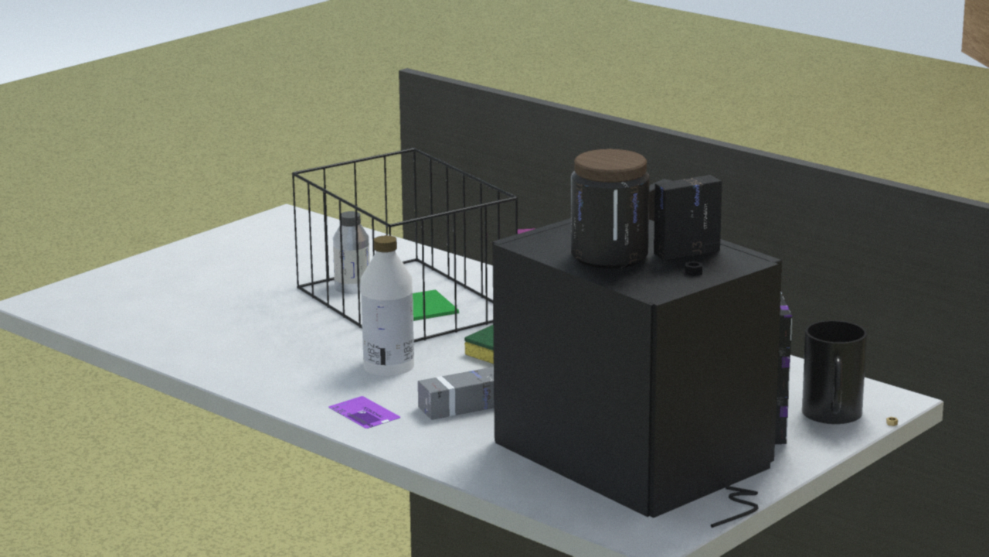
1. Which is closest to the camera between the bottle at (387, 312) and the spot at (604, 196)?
the spot at (604, 196)
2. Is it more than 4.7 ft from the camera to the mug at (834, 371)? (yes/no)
yes
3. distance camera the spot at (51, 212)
20.2 ft
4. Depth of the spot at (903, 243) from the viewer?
10.1 ft
